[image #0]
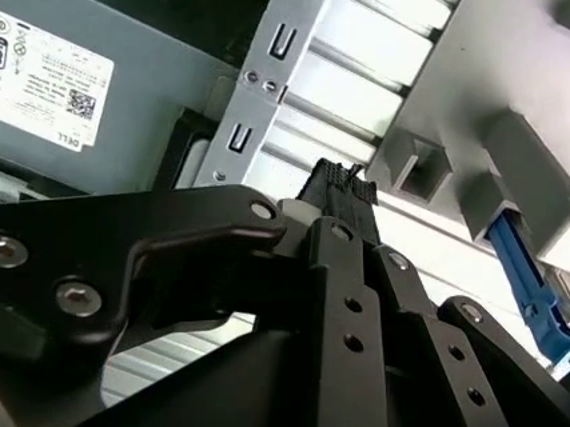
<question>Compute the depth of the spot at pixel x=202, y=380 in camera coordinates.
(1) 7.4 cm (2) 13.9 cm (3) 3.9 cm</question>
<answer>1</answer>
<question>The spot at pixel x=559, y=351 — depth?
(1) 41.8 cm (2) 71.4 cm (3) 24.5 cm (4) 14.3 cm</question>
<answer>3</answer>
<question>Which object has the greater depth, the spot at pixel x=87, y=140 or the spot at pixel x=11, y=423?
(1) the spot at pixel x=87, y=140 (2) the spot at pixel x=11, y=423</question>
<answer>1</answer>
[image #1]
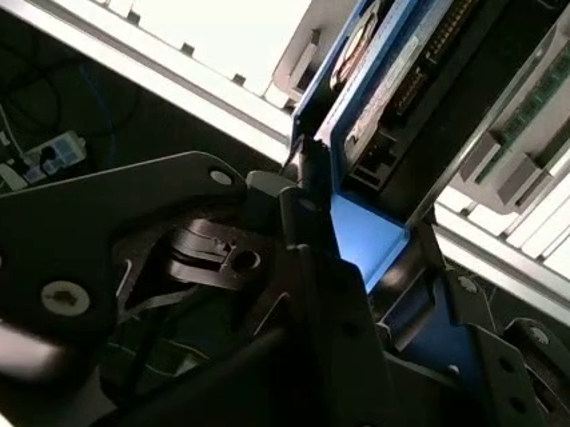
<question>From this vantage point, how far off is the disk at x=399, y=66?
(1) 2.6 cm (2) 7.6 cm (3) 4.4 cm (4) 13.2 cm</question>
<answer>4</answer>
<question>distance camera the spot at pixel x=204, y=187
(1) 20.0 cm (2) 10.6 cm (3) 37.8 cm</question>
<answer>2</answer>
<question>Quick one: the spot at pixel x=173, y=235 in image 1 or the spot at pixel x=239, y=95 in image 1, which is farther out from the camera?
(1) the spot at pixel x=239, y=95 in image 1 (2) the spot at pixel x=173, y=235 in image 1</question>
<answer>1</answer>
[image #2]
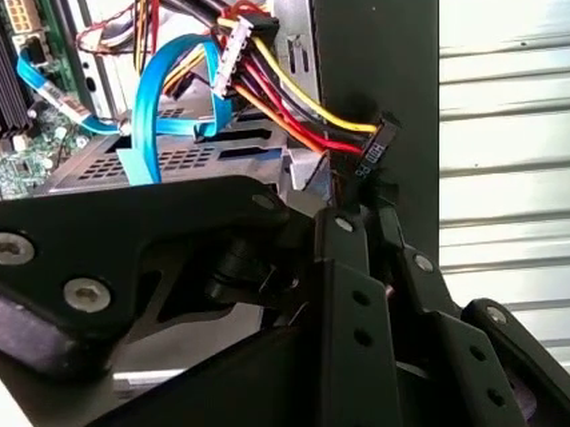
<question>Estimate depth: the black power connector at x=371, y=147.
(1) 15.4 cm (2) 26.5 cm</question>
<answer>1</answer>
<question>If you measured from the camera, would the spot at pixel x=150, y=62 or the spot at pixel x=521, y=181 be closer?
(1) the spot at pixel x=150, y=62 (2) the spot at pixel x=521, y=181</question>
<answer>1</answer>
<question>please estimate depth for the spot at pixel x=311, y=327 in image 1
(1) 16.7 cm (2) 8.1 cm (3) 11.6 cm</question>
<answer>2</answer>
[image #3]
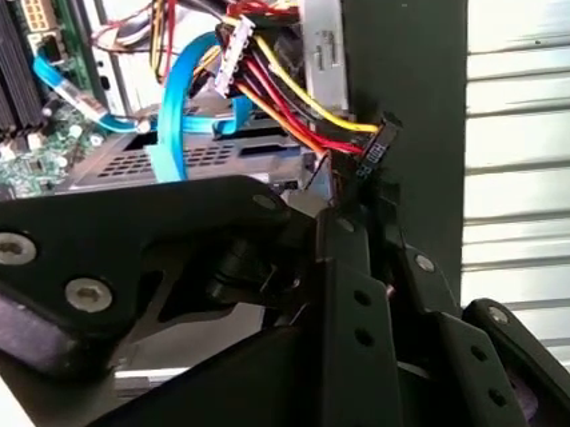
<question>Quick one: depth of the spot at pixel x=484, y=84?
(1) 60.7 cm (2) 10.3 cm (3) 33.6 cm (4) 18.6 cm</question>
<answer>3</answer>
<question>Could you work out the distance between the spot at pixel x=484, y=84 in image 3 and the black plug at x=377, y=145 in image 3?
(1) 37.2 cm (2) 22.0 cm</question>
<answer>2</answer>
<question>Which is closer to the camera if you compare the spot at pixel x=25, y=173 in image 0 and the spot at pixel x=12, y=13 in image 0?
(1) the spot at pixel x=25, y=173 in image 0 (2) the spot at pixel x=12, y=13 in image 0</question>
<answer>2</answer>
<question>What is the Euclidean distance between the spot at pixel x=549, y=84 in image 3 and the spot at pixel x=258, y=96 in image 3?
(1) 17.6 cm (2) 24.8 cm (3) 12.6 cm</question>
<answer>2</answer>
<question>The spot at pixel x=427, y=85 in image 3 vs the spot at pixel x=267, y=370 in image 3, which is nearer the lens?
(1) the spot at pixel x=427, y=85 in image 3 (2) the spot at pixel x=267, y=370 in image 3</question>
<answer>2</answer>
